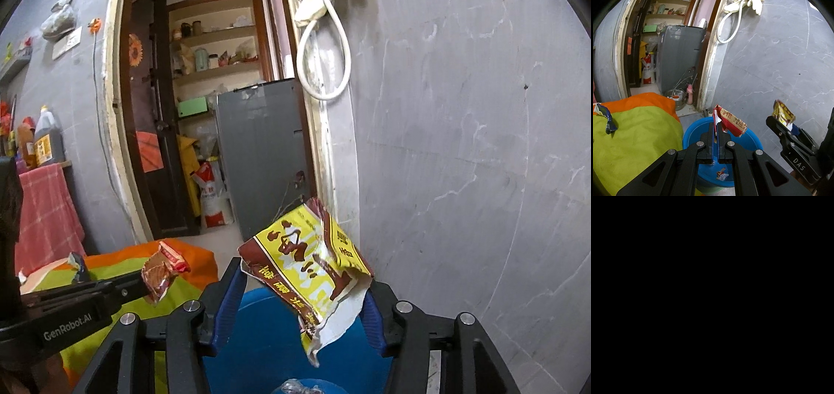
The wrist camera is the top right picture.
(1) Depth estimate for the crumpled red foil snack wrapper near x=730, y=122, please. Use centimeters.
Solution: ~11.5 centimeters
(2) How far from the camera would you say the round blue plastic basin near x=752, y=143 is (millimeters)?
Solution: ~300 millimeters
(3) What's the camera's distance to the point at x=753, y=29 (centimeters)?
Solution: ~44.9 centimeters
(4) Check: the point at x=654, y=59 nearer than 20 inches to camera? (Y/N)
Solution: N
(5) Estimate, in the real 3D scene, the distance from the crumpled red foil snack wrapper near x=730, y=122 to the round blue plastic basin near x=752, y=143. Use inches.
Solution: ~10.2 inches
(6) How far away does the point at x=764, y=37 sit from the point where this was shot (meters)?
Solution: ~0.414 meters
